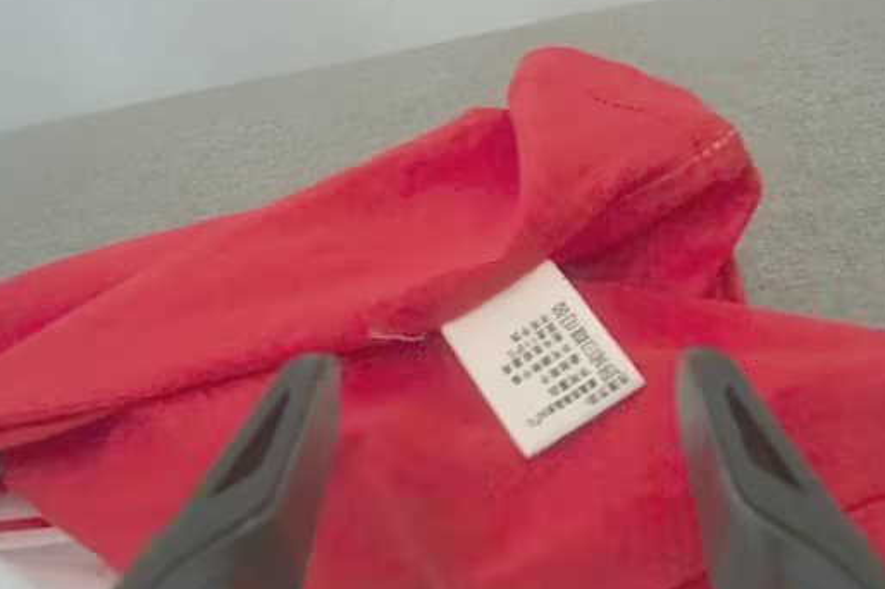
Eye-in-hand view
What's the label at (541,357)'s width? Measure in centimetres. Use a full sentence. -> Edge to edge, the label at (541,357) spans 2.7 cm.
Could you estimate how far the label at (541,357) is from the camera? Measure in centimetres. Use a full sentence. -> From where the picture was taken, the label at (541,357) is about 16.6 cm away.
